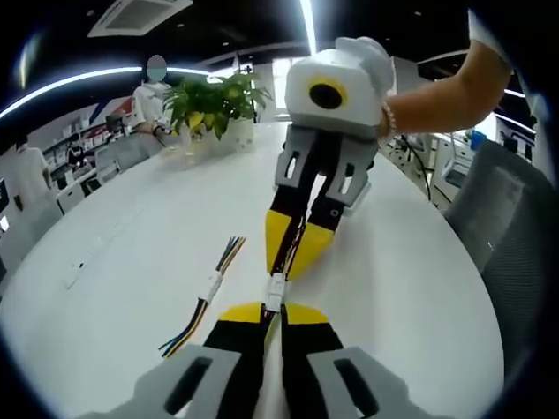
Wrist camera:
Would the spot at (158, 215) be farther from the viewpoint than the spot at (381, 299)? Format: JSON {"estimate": true}
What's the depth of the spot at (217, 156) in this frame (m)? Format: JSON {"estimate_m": 0.603}
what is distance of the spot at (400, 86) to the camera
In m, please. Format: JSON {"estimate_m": 3.120}
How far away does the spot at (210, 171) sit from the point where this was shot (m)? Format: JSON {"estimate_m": 0.468}
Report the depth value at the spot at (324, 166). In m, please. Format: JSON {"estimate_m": 0.176}
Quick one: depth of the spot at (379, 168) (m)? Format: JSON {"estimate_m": 0.416}
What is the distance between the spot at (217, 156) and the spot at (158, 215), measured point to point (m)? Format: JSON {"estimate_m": 0.372}
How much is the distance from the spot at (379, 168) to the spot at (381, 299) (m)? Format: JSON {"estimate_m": 0.375}
